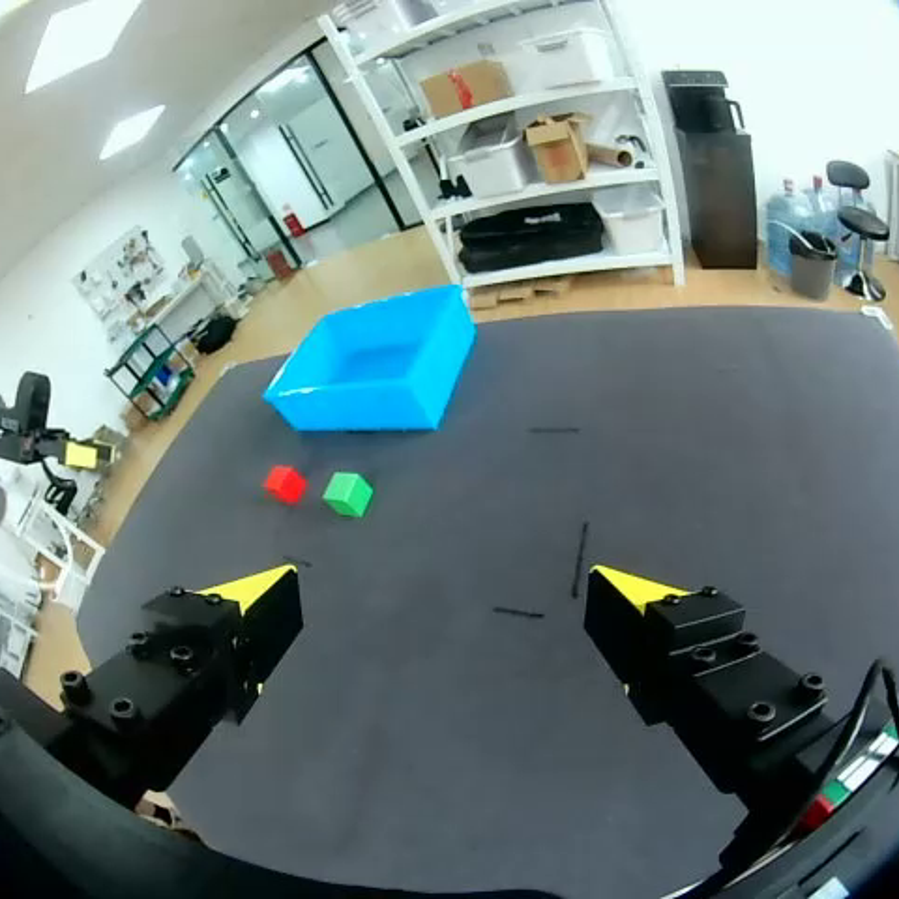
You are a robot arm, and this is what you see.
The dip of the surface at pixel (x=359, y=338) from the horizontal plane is 84°.
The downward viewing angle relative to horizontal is 44°.
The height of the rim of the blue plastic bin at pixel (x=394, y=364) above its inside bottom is 2.8 in.
